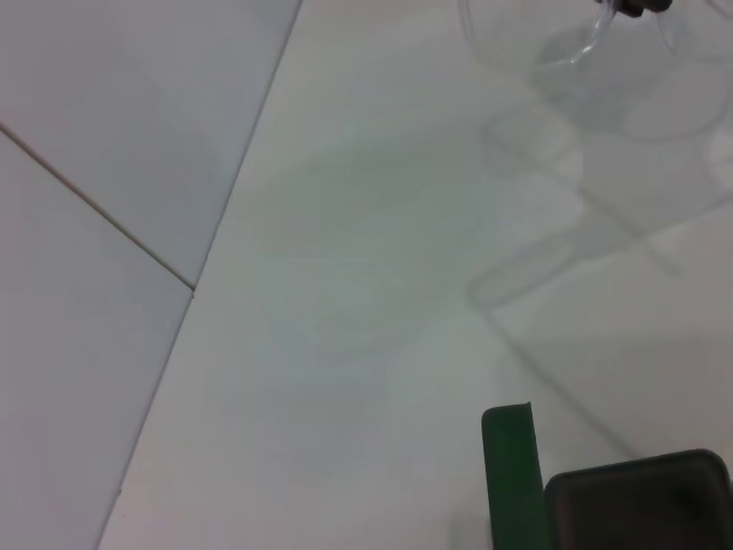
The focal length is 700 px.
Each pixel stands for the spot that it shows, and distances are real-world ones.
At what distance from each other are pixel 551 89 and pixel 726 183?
13.0cm

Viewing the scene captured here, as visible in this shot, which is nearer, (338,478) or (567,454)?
(567,454)

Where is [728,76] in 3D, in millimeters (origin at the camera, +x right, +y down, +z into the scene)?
(187, -102, 355)

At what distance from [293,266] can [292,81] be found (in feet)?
0.694

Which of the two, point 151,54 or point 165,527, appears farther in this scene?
point 151,54

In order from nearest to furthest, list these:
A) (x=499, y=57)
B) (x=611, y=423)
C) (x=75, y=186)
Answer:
(x=611, y=423) < (x=75, y=186) < (x=499, y=57)

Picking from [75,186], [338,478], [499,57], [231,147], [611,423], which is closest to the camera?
[611,423]

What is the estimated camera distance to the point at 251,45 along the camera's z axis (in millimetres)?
582

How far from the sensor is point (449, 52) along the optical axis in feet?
1.618

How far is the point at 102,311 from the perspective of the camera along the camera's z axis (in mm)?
412

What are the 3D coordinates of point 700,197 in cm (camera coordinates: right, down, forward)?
(15.6, -3.7, 32.3)

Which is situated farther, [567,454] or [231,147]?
[231,147]

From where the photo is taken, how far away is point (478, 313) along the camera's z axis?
0.348 meters

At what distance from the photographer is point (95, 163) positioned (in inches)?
16.67

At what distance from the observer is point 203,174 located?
19.90 inches

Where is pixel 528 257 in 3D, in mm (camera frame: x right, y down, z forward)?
(86, -11, 352)

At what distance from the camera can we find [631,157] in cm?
35.7

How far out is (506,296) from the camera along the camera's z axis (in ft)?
1.133

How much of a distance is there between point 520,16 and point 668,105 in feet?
0.492

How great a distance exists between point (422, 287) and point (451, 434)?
0.296ft

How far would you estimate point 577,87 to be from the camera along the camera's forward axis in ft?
1.334

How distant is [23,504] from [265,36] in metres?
0.415

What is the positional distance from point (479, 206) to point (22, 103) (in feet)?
0.844
